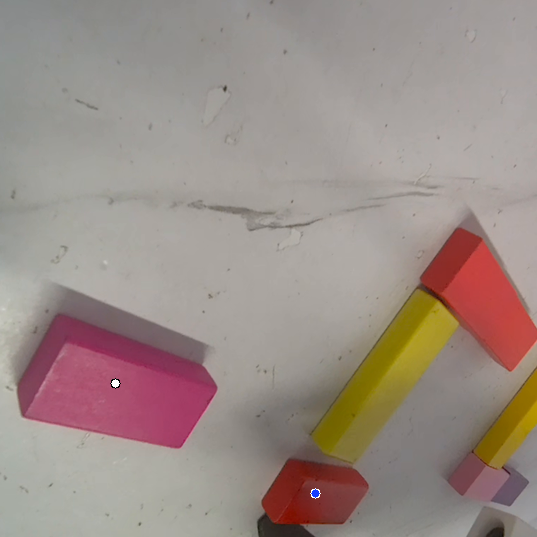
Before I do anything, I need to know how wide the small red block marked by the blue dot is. I'd put it at 3.4 cm.
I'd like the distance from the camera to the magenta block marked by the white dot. The camera is 15.3 cm from the magenta block marked by the white dot.
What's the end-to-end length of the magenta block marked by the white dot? Around 6.1 cm long.
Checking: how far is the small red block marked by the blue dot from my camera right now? 25.0 cm, roughly.
